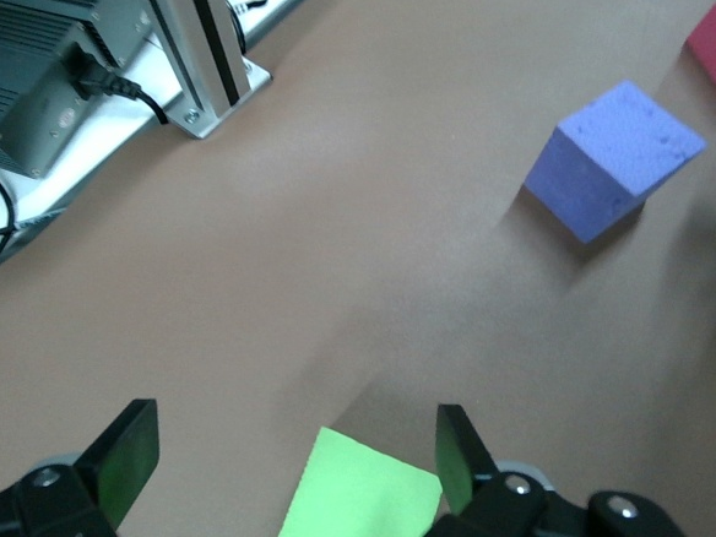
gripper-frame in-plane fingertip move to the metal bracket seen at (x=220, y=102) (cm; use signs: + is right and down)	-7, -15
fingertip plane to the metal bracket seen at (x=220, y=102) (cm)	21
